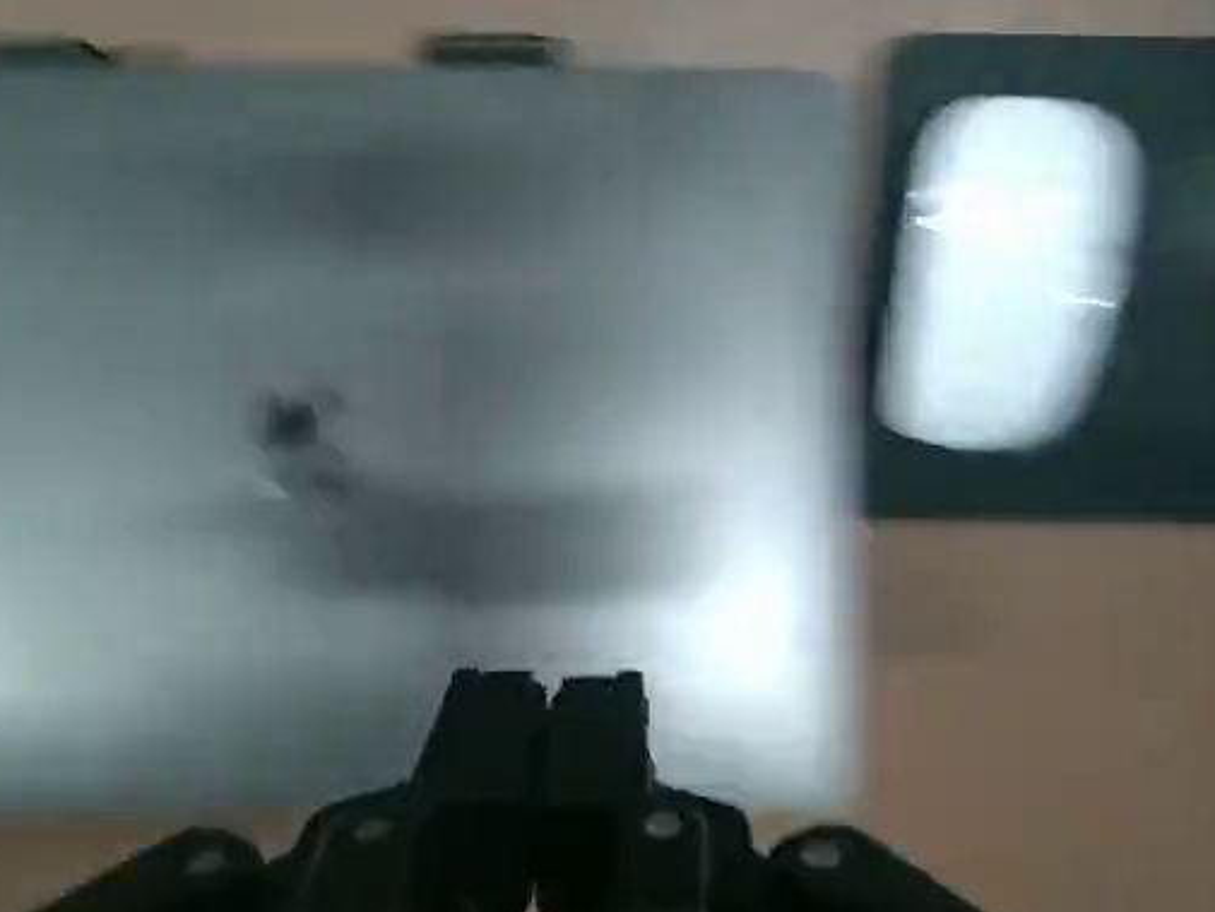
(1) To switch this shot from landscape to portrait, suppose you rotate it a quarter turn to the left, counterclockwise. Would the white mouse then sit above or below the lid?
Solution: above
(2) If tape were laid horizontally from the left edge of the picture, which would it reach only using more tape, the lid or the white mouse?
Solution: the white mouse
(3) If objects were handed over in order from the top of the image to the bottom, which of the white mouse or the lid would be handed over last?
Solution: the lid
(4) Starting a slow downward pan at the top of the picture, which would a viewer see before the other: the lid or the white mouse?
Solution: the white mouse
